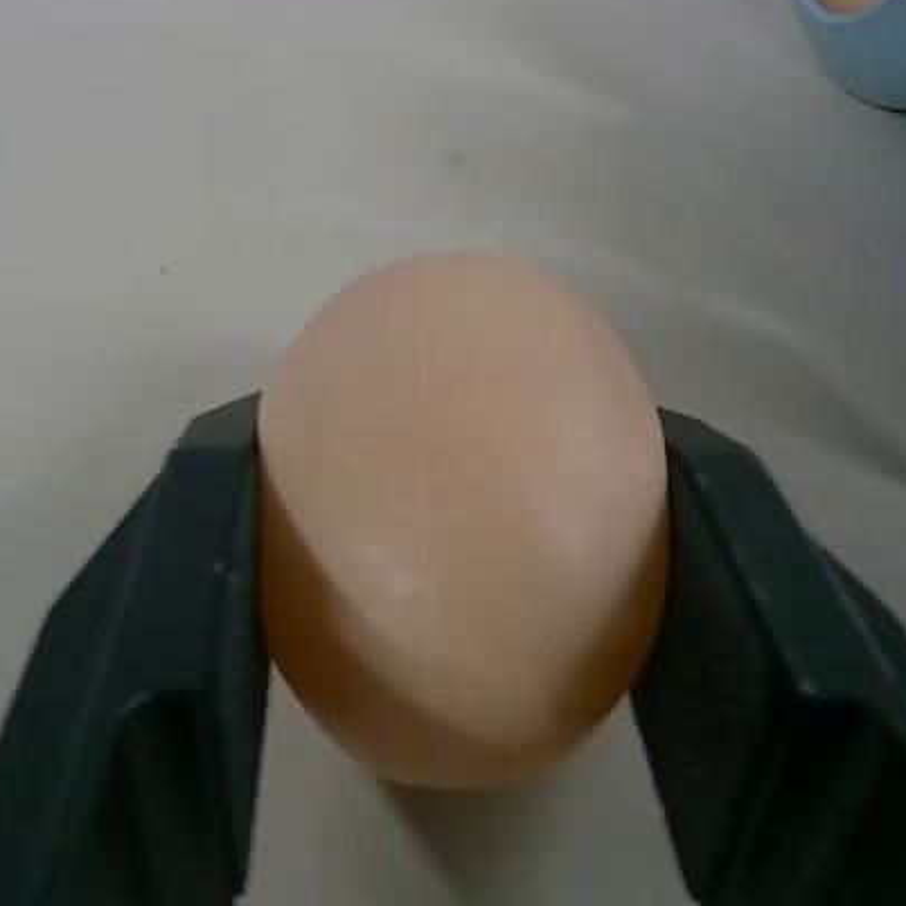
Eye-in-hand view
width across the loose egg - 3 centimeters
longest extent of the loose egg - 5 centimeters
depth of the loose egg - 7 centimeters
